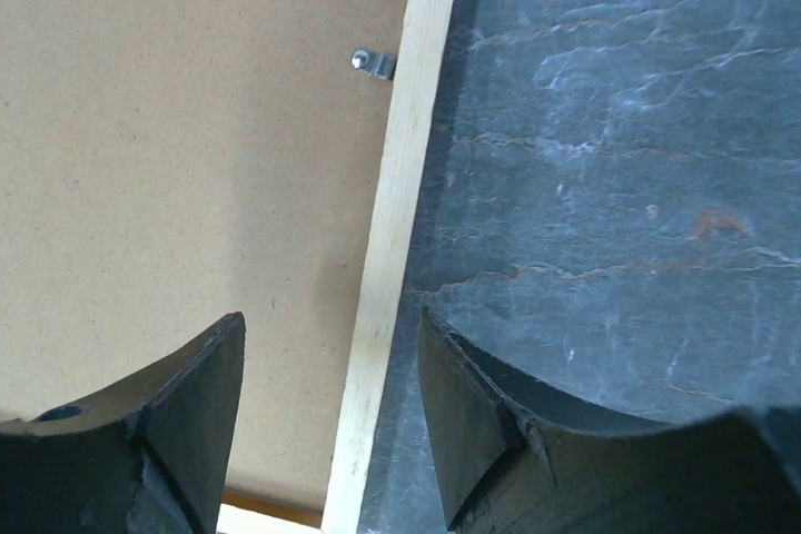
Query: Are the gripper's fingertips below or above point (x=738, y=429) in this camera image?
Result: Above
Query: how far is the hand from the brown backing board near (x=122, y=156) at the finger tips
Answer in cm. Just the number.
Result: 11.7
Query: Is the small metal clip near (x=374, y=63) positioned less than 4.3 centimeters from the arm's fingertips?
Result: No
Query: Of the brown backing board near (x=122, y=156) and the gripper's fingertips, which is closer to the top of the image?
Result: The brown backing board near (x=122, y=156)
